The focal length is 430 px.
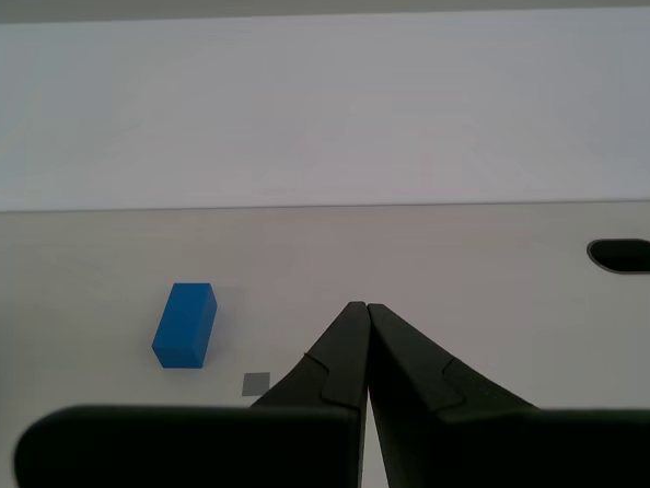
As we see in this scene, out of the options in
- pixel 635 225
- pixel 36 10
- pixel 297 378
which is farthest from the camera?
pixel 635 225

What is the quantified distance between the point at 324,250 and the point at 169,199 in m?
0.23

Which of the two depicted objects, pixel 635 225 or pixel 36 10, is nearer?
pixel 36 10

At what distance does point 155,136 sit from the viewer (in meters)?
0.53

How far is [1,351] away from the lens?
1.446 feet

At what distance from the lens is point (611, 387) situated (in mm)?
394

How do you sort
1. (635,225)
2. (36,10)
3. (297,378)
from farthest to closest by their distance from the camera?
1. (635,225)
2. (36,10)
3. (297,378)

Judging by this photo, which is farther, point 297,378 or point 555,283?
point 555,283

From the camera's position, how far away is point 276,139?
1.744 feet

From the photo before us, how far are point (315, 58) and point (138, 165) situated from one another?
27.2cm

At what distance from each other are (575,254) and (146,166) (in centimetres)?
55.9

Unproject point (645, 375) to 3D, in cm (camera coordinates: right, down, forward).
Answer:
(30.8, 12.7, 40.1)

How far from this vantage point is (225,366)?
16.77 inches

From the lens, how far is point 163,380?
41.5 centimetres

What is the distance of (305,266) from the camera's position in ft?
1.71

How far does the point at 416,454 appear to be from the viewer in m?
0.06

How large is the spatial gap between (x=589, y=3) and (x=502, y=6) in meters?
0.09

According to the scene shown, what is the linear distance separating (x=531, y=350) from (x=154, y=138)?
1.632 feet

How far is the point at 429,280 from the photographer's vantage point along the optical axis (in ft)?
1.64

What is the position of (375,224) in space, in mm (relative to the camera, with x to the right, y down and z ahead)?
(68, -26, 572)

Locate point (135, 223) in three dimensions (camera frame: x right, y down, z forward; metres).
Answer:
(-0.262, -0.028, 0.584)

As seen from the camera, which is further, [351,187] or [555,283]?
[351,187]

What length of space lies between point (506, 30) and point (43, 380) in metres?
0.59
